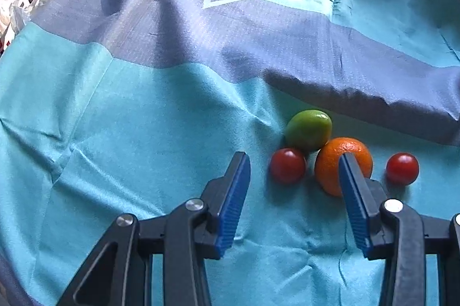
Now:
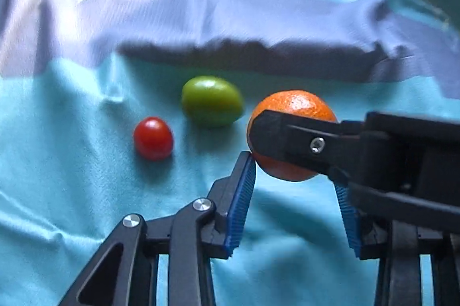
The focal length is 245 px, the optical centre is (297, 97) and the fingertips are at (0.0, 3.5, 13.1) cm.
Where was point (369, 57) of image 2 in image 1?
[455, 124]
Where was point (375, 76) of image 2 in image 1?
[456, 141]
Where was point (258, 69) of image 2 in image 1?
[375, 120]
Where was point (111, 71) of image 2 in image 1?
[257, 92]
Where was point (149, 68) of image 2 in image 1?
[288, 98]
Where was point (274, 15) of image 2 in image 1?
[385, 71]
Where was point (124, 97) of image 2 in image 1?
[270, 121]
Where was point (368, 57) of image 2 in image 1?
[454, 125]
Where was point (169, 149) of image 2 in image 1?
[301, 176]
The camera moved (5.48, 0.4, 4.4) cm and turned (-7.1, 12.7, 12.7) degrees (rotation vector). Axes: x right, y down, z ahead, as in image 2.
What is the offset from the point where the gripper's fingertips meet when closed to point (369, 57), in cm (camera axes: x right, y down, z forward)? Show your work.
Same point in image 1: (455, 124)
Lens distortion: too large to triangulate
Estimated depth ~ 22.9 cm
Right of the camera ~ 7.1 cm
Down from the camera ~ -4.0 cm
From the fingertips = (right, down, depth) - fingertips = (7.1, -4.0, 22.9) - (0.0, 3.5, 13.1) = (7.1, -7.5, 9.8) cm
Is that point where the fingertips would close? no
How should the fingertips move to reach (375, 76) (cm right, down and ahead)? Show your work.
Same point in image 1: (456, 141)
Lens distortion: too large to triangulate
Estimated depth ~ 23.4 cm
Right of the camera ~ 7.8 cm
Down from the camera ~ -2.1 cm
From the fingertips = (right, down, depth) - fingertips = (7.8, -2.1, 23.4) - (0.0, 3.5, 13.1) = (7.8, -5.6, 10.3) cm
Is that point where the fingertips would close? no
